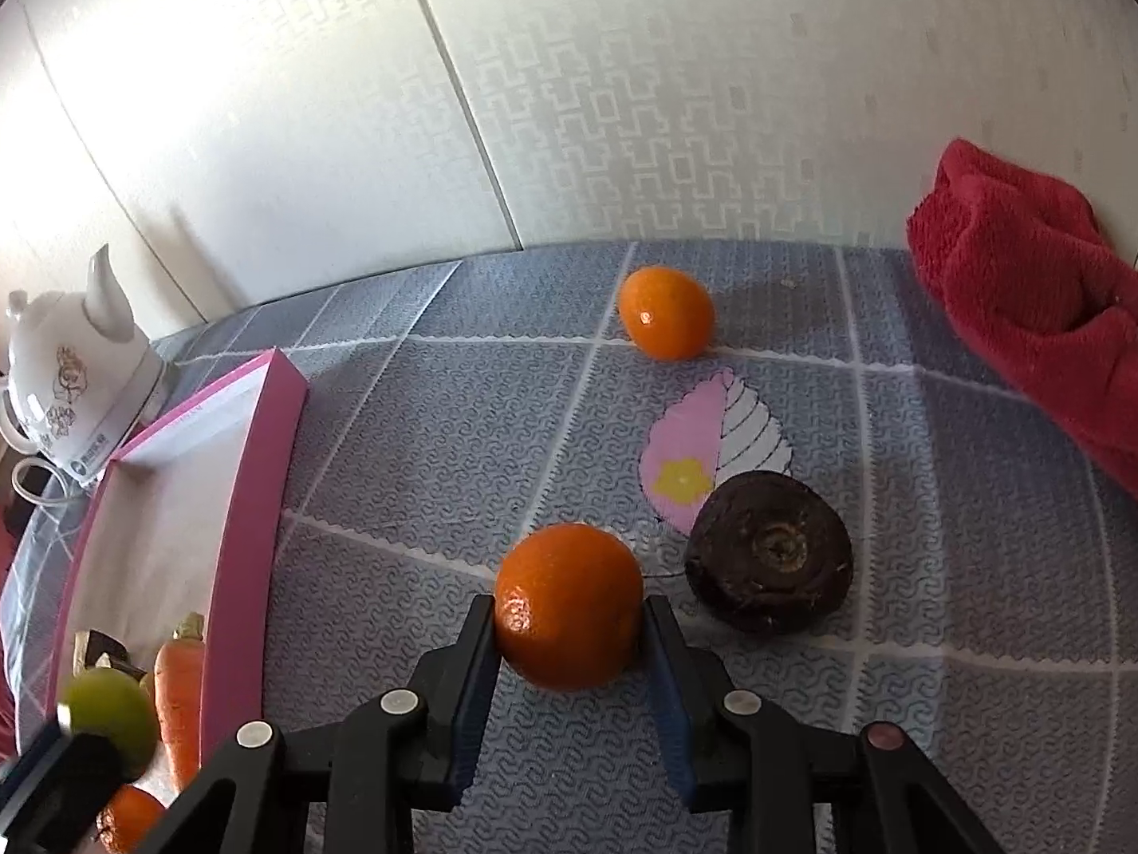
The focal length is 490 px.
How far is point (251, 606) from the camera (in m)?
0.151
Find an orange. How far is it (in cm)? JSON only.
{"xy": [569, 606], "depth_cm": 10.6}
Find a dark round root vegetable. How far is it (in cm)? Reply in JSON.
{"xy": [772, 552], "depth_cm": 10.8}
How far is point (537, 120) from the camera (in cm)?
19.5
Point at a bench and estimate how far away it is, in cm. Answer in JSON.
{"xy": [939, 720], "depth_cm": 8.8}
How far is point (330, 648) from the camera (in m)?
0.147
